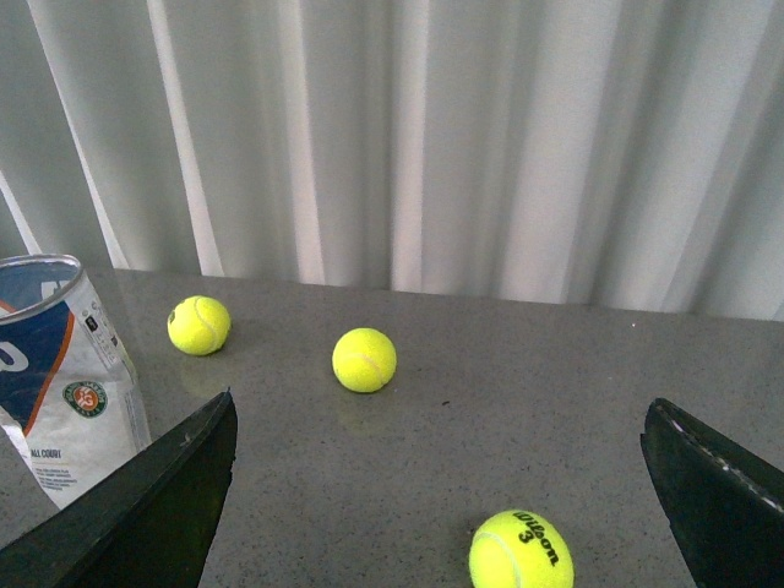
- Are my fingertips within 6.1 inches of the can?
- nope
